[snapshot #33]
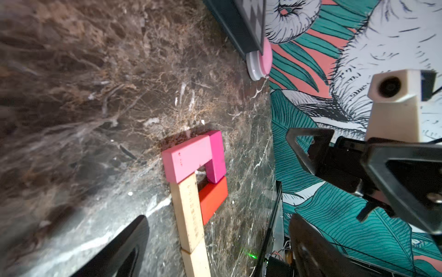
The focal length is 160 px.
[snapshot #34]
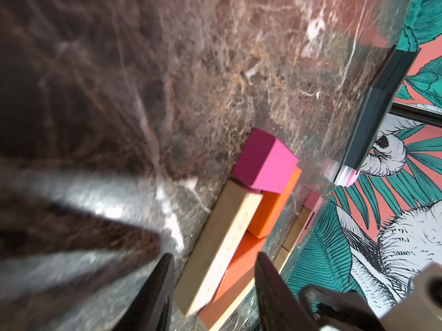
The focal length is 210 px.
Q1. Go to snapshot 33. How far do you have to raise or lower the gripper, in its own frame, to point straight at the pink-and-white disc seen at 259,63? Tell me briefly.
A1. Shift 2.6 inches up to line up.

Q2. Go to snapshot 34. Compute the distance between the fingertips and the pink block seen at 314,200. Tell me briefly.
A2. That's about 12.0 inches.

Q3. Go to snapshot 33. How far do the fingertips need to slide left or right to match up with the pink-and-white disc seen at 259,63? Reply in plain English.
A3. Roughly 3.4 inches to the right for the pink-and-white disc seen at 259,63.

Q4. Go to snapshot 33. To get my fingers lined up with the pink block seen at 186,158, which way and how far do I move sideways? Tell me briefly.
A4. Approximately 1.2 inches to the left.

